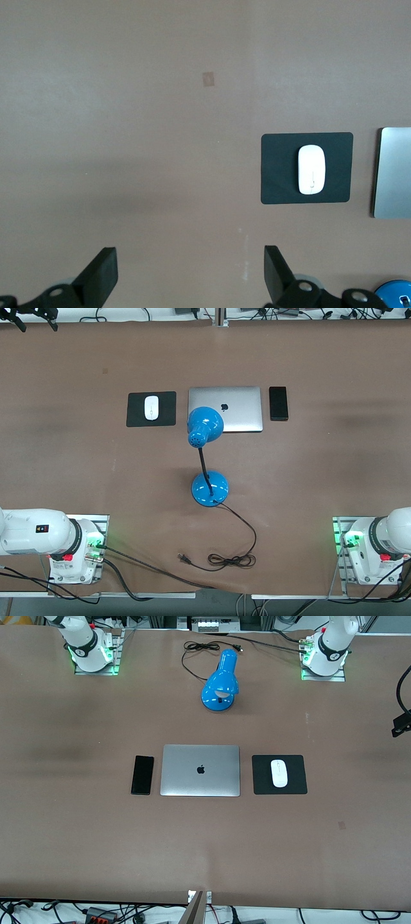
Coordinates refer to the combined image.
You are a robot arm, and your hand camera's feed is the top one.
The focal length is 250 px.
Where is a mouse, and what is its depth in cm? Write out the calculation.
Location: (311, 170)
Endpoints: (311, 145), (311, 193)
Size in pixels = 193 - 145 = 48 px
True size: about 10.9 cm
Distance from the camera = focal length * true size / size in pixels = 250 * 10.9 / 48 = 56.8 cm
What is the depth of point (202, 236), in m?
0.59
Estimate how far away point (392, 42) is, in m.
0.52
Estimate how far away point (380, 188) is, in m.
0.56
